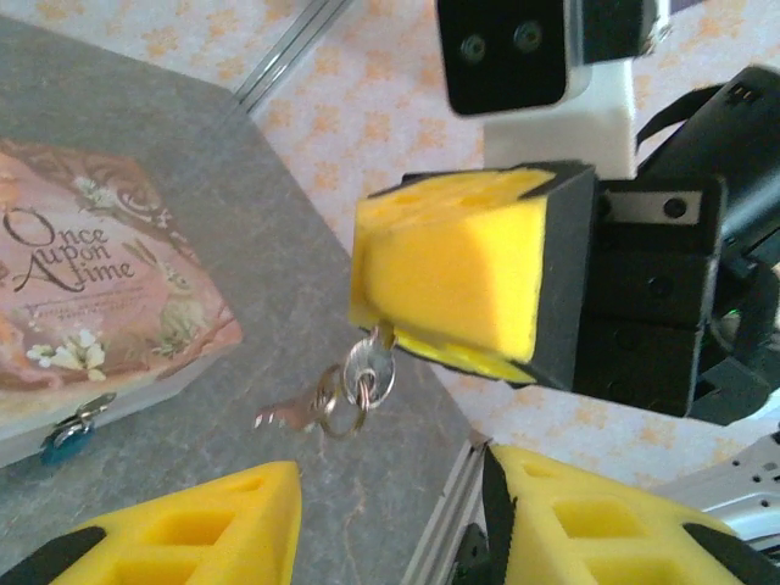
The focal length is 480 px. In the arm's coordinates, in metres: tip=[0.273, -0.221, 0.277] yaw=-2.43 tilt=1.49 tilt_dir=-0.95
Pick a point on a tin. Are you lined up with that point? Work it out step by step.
Tin: pixel (98, 280)
Spot straight below the gripper: below the image
Error right in the image ≈ -0.071 m
Error up in the image ≈ 0.187 m
Image right, in the arm's axes = (cos(yaw), sin(yaw)) = (cos(-2.43), sin(-2.43)) = (-0.757, -0.653)
Image up, in the arm's axes = (-sin(yaw), cos(yaw)) = (0.653, -0.757)
Move = error right * image right + error up * image up = -0.071 * (-0.757, -0.653) + 0.187 * (0.653, -0.757) = (0.176, -0.095) m
Goal = tip + move = (0.273, -0.221) + (0.176, -0.095) = (0.449, -0.316) m
Distance to move = sqrt(0.176^2 + (-0.095)^2) = 0.200 m
Lined up (within 0.02 m)? 0.200 >= 0.02, so no
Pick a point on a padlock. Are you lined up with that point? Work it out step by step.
Padlock: pixel (70, 429)
Spot straight below the gripper: below the image
Error right in the image ≈ -0.030 m
Error up in the image ≈ 0.117 m
Image right, in the arm's axes = (cos(yaw), sin(yaw)) = (cos(-2.43), sin(-2.43)) = (-0.757, -0.653)
Image up, in the arm's axes = (-sin(yaw), cos(yaw)) = (0.653, -0.757)
Move = error right * image right + error up * image up = -0.030 * (-0.757, -0.653) + 0.117 * (0.653, -0.757) = (0.099, -0.069) m
Goal = tip + move = (0.273, -0.221) + (0.099, -0.069) = (0.372, -0.290) m
Distance to move = sqrt(0.099^2 + (-0.069)^2) = 0.121 m
Lined up (within 0.02 m)? 0.121 >= 0.02, so no
